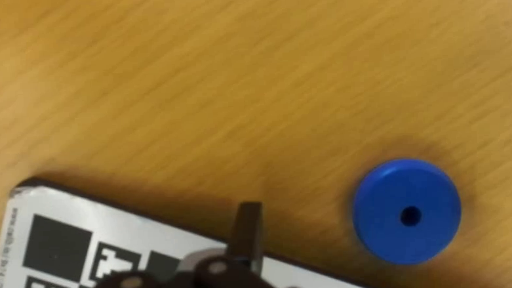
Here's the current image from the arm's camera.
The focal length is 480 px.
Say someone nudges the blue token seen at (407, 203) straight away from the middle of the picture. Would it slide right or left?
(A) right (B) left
(A)
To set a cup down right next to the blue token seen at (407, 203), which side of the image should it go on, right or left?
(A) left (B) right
(B)
